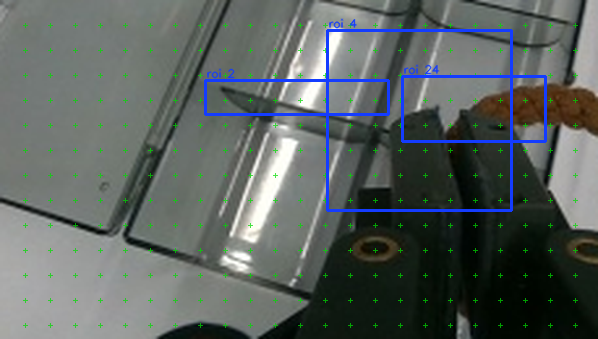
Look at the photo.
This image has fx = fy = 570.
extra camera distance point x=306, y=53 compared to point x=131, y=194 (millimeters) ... 44
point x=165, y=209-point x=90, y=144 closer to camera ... point x=165, y=209
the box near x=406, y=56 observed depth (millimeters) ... 231
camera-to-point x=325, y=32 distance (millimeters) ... 242
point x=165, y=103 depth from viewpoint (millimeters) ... 201
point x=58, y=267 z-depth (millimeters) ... 244
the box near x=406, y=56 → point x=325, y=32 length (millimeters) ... 37
